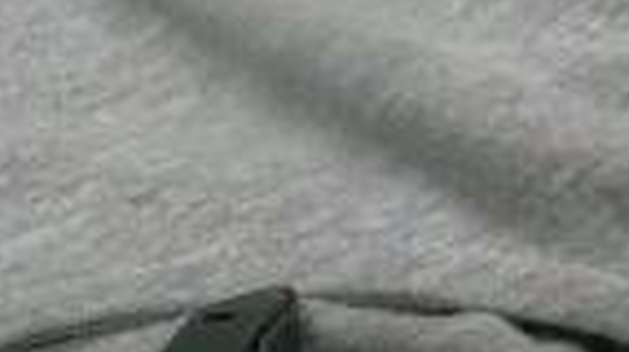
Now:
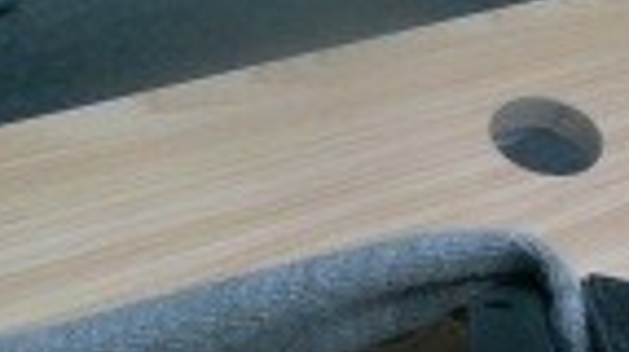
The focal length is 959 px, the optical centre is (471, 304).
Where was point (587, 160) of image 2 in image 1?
out of view
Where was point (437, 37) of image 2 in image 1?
out of view
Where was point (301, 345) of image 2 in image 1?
moved
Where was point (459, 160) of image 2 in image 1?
out of view
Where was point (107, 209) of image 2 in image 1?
out of view
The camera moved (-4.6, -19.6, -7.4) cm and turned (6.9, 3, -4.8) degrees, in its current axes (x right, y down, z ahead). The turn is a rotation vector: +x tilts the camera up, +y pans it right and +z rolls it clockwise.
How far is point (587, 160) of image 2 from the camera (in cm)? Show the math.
Same point in image 1: out of view, so can't triangulate
Depth ≈ 41.0 cm
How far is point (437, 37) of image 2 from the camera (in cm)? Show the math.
Same point in image 1: out of view, so can't triangulate
Depth ≈ 44.4 cm
